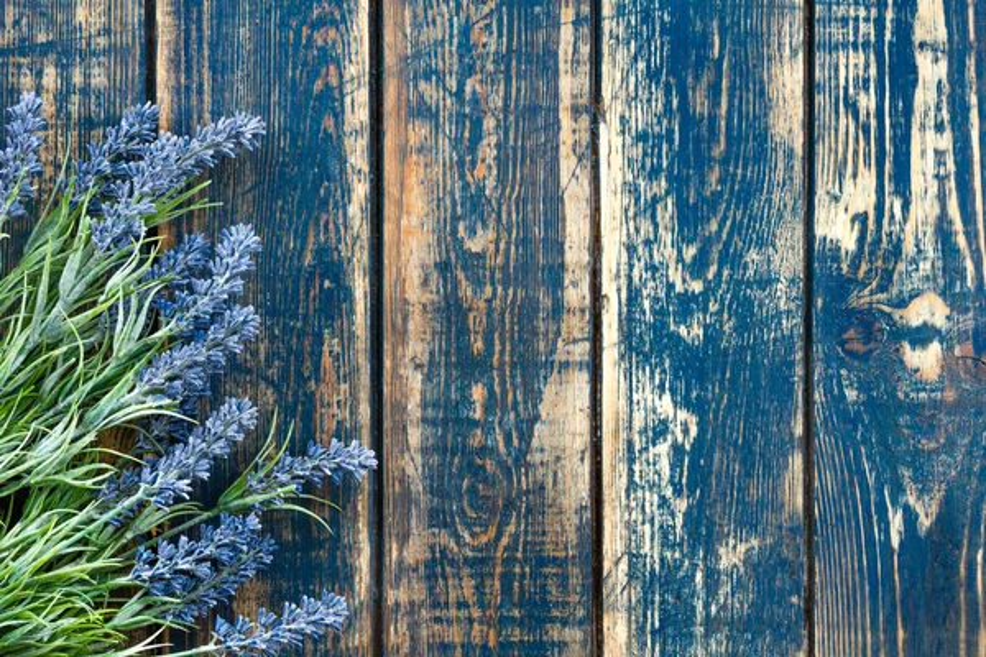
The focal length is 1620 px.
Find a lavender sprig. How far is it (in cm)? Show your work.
Location: (165, 173)
Edge pixels: (92, 222), (257, 117)
Size in pixels = sqrt((257 - 92)^2 + (222 - 117)^2) = 196 px
True size: about 8.0 cm
Distance from the camera = focal length * true size / size in pixels = 1620 * 8.0 / 196 = 66.1 cm
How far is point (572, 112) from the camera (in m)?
0.707
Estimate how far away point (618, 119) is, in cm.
70.8
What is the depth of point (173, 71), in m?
0.703
